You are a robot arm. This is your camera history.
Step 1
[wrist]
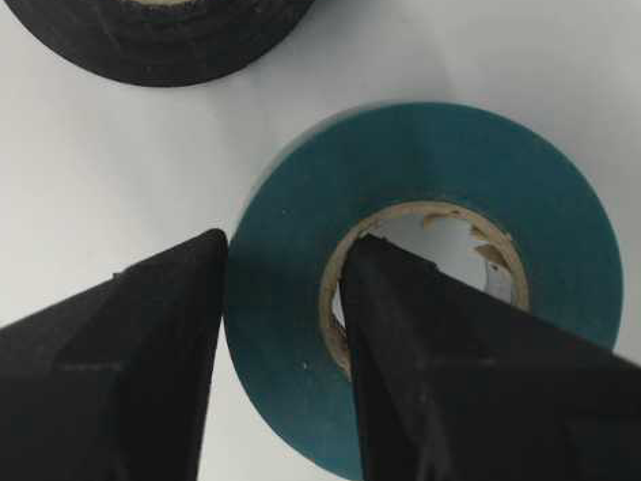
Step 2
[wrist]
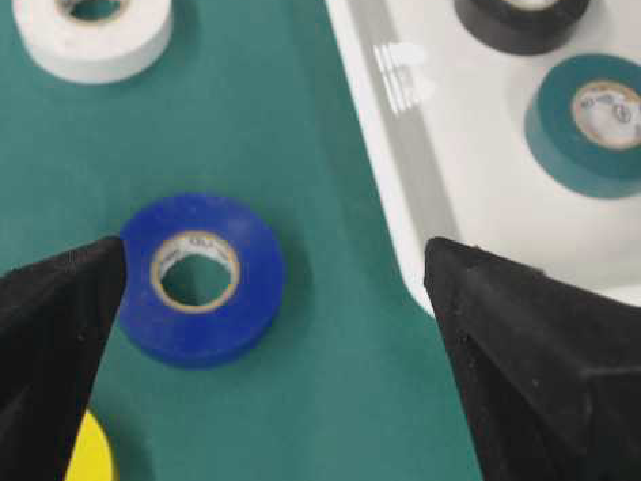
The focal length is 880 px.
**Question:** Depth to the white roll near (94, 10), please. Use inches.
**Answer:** around 17.5 inches

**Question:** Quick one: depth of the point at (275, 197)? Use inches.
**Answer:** around 16.0 inches

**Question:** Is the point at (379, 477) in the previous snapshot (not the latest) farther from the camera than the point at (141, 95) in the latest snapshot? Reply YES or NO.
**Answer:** NO

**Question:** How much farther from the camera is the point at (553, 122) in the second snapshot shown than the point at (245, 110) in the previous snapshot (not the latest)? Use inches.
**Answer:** 8.8 inches

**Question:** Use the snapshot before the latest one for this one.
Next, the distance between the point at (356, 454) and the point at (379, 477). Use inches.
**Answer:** around 1.2 inches

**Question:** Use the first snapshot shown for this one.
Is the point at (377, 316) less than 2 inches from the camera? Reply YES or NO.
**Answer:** NO

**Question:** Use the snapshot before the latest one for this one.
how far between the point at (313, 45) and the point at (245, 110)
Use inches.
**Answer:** around 0.8 inches

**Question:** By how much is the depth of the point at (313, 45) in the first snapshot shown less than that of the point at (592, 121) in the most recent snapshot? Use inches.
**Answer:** 9.3 inches

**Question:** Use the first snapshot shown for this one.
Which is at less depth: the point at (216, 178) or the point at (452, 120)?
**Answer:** the point at (452, 120)

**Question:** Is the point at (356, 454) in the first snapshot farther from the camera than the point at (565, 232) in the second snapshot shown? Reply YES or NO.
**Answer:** NO

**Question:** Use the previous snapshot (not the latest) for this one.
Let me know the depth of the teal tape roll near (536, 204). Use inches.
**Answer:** around 5.7 inches

